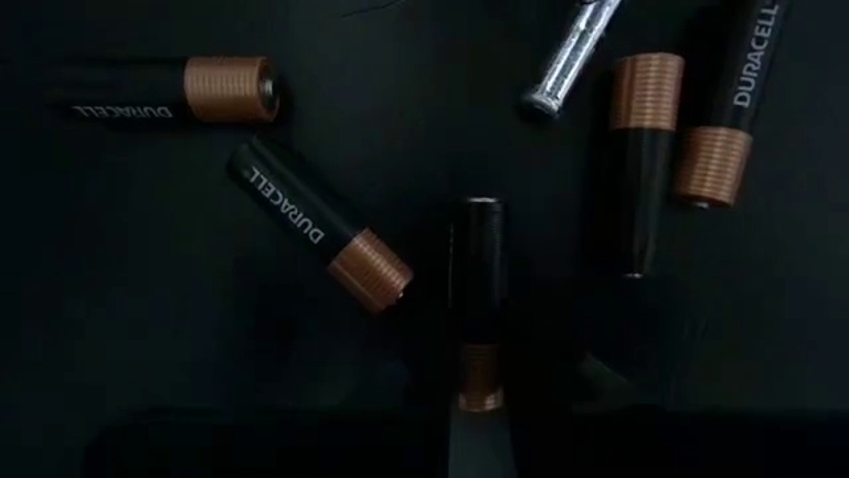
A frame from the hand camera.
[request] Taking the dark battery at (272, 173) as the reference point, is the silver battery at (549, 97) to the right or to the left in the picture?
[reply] right
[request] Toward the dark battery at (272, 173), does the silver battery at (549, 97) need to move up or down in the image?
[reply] down
